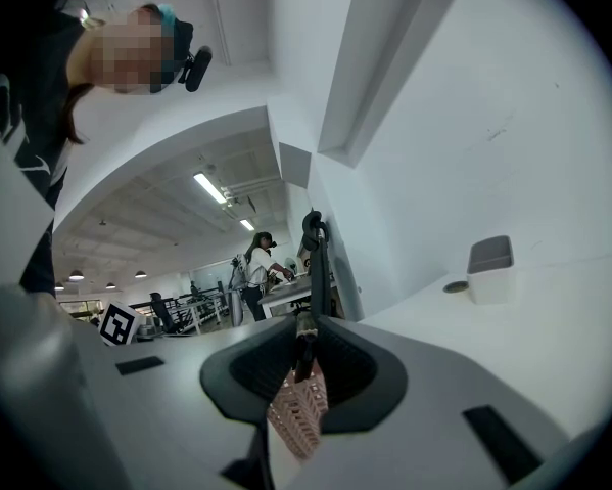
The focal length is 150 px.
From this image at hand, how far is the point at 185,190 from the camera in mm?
2921

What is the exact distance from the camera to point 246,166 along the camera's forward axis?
2.811m

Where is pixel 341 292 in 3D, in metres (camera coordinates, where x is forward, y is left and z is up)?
(0.882, -0.212, -0.280)

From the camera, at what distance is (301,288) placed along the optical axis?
131.0 cm

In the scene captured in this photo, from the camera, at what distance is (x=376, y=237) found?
2.279 feet

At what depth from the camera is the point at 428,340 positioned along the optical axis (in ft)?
0.628

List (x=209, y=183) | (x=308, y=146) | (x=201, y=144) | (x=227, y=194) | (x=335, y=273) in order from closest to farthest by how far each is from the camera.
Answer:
(x=308, y=146) → (x=335, y=273) → (x=201, y=144) → (x=209, y=183) → (x=227, y=194)

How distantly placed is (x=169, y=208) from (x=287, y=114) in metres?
4.235

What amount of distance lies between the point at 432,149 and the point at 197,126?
146.0cm

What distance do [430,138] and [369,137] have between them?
0.295 m

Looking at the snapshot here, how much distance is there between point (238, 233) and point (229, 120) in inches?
181.97

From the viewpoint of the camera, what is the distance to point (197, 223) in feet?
14.915

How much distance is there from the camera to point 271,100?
810 millimetres

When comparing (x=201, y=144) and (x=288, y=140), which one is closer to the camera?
(x=288, y=140)

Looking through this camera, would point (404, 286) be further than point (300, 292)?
No

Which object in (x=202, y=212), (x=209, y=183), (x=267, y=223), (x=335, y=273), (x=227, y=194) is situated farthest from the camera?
(x=267, y=223)

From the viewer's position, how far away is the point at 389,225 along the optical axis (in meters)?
0.619

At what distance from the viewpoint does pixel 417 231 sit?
476mm

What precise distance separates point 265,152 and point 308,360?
3098 millimetres

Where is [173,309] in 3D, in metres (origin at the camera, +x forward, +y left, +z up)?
(3.090, 3.404, -1.659)

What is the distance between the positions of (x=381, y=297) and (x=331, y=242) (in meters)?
0.385

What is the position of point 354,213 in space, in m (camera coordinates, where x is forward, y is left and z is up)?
(0.705, -0.228, 0.151)

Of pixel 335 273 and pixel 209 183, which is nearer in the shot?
pixel 335 273
